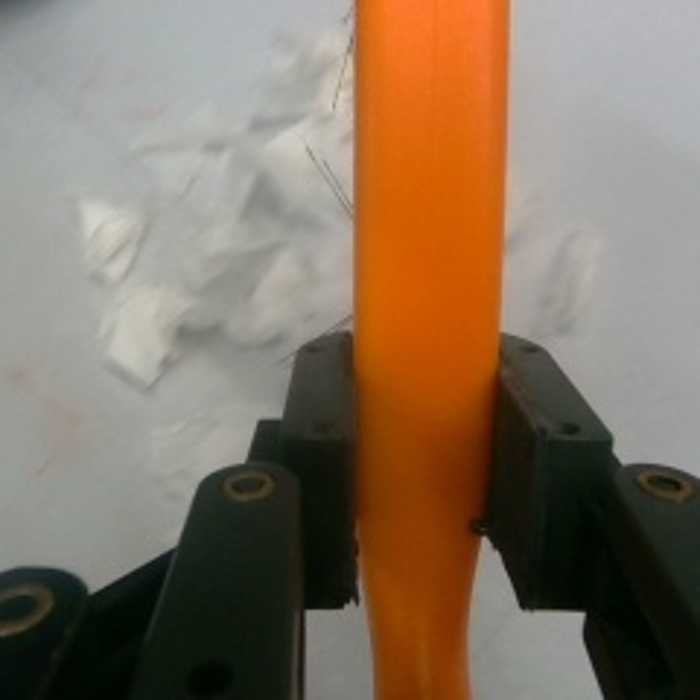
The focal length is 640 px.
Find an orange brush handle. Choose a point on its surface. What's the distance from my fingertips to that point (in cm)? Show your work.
Where the fingertips would meet: at (410, 386), depth ~ 11.2 cm
Orange brush handle: at (433, 42), depth ~ 8.3 cm
Forward = object depth - fingertip depth = 8.3 - 11.2 = -2.9 cm
Right of the fingertips ~ 0.1 cm
Down from the fingertips ~ -4.7 cm
Total distance = sqrt(forward**2 + right**2 + down**2) = sqrt((-2.9)**2 + 0.1**2 + (-4.7)**2) = 5.5 cm
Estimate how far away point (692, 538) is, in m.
0.06
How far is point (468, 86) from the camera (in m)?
0.08
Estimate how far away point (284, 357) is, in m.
0.23
